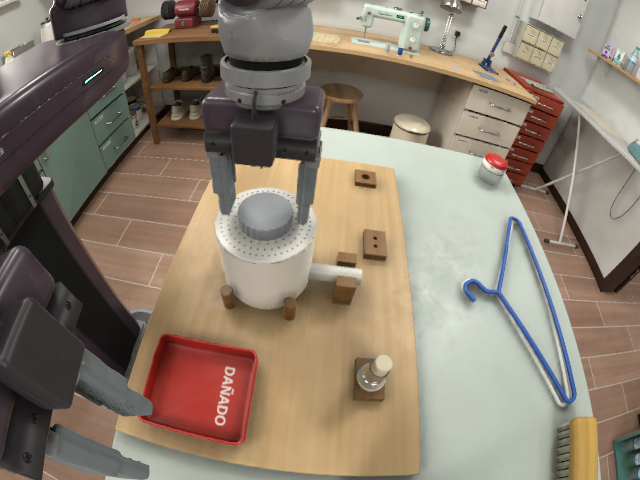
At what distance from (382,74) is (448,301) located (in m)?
2.063

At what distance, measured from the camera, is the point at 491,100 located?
5.169 feet

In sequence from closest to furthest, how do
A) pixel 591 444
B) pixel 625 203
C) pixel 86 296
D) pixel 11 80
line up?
pixel 11 80
pixel 591 444
pixel 86 296
pixel 625 203

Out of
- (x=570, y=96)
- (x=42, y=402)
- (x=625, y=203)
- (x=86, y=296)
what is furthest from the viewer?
(x=570, y=96)

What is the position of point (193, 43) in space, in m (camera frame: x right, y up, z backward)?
(-0.949, 1.474, -1.941)

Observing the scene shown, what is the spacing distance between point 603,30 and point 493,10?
3.421 feet

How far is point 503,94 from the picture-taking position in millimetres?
1531

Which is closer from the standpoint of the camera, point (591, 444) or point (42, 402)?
point (42, 402)

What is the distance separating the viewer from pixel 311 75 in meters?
2.133

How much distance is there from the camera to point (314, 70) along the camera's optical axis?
6.894 feet

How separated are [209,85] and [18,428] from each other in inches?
83.81

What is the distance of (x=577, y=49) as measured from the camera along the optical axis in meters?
1.581

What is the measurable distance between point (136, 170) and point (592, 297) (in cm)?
323.9

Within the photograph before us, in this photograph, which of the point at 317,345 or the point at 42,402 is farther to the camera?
the point at 317,345

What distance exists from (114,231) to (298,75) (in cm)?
175.1

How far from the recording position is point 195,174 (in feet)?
6.248

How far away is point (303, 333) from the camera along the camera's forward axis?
1.255 ft

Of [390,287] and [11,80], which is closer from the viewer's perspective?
[11,80]

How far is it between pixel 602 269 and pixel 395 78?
206.7 cm

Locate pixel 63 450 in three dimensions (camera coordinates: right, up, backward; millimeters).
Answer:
(-118, -97, -89)

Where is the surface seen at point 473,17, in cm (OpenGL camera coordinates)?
(105.9, 153.4, -163.8)

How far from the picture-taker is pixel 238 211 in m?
0.328

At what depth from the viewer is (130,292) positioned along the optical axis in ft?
4.299
